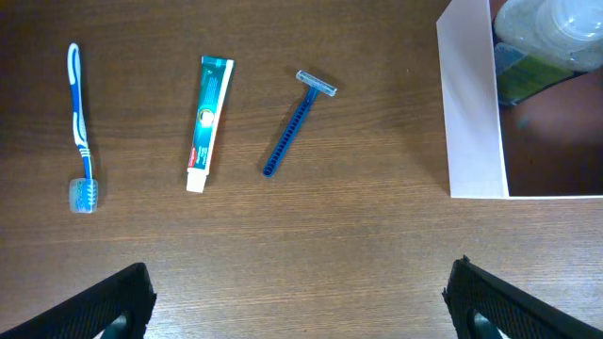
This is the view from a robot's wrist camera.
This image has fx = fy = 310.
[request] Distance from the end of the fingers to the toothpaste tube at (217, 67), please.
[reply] About 287 mm.
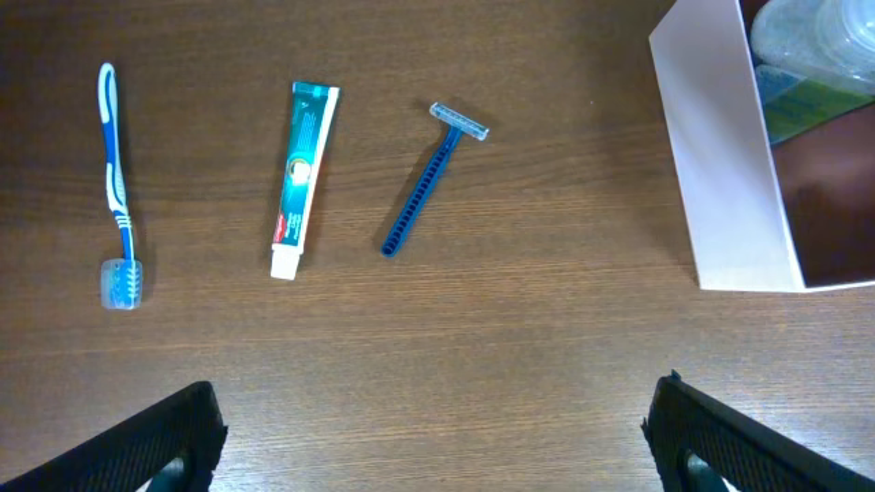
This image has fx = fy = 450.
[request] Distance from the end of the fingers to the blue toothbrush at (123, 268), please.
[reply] About 317 mm.
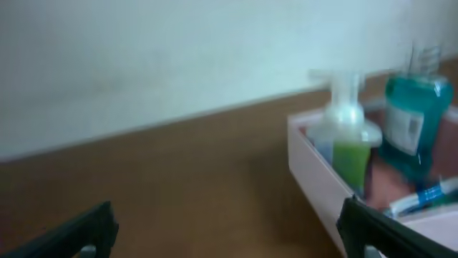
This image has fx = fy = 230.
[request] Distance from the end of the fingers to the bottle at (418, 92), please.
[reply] About 305 mm.
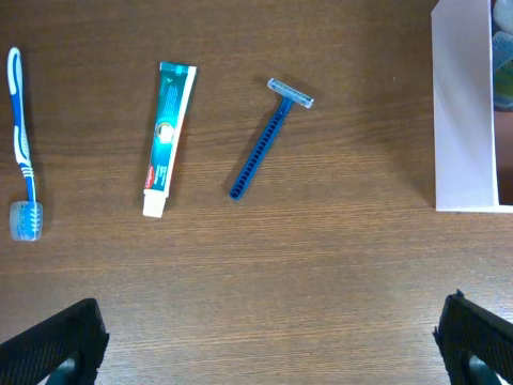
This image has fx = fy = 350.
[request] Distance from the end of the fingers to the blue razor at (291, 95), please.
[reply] About 252 mm.
